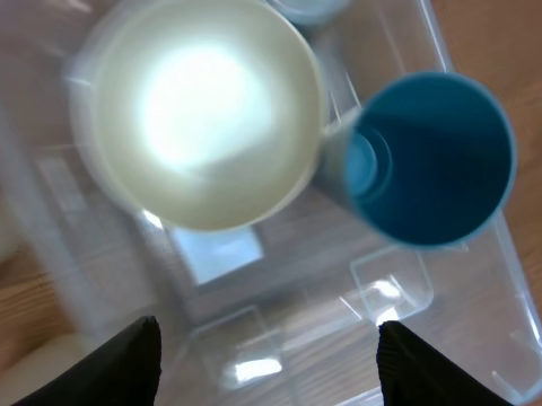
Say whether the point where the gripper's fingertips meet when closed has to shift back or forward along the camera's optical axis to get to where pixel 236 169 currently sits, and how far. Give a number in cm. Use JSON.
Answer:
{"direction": "forward", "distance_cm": 23.2}

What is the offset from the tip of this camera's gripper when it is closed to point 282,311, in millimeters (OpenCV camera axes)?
(13, 79, 284)

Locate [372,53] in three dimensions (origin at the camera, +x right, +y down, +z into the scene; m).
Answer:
(0.099, -0.146, 0.358)

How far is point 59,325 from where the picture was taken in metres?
0.371

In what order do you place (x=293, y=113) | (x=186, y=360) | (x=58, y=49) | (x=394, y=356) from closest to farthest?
(x=394, y=356)
(x=293, y=113)
(x=58, y=49)
(x=186, y=360)

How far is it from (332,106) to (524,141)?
204 mm

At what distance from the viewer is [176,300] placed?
37.4cm

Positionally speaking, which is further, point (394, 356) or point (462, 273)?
point (462, 273)

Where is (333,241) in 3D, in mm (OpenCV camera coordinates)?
(64, 40, 373)

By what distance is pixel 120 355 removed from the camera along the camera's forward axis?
71 millimetres

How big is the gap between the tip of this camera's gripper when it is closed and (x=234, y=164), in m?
0.246

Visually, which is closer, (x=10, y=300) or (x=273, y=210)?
(x=273, y=210)

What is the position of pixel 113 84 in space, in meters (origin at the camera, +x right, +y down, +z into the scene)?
(-0.118, -0.089, 0.274)

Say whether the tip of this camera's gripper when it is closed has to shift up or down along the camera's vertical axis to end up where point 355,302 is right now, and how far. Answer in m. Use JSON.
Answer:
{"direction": "down", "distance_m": 0.070}

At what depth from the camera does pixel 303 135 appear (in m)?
0.297

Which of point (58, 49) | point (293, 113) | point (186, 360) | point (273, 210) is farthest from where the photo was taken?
point (186, 360)

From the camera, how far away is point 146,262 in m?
0.368

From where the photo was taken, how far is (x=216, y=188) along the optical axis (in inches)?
12.41

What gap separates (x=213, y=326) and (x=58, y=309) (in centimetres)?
15.8

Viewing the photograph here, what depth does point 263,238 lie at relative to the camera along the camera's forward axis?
36.9 centimetres

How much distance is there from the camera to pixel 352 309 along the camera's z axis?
0.382m

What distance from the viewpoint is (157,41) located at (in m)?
0.277

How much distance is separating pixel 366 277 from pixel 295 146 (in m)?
0.166

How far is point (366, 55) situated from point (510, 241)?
246mm

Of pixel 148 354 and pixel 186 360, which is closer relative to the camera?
pixel 148 354

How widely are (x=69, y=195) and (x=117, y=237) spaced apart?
0.062 m

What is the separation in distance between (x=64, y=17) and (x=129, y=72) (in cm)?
12.7
